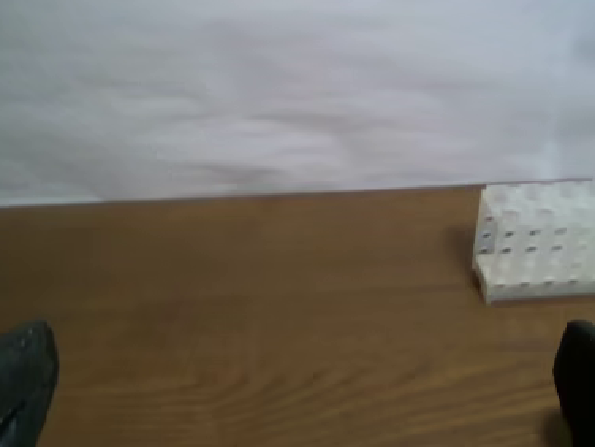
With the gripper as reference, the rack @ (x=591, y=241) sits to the right.
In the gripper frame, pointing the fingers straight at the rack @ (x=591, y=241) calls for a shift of 240 mm right and 181 mm down.
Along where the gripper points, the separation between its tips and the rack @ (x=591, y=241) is 300 mm.
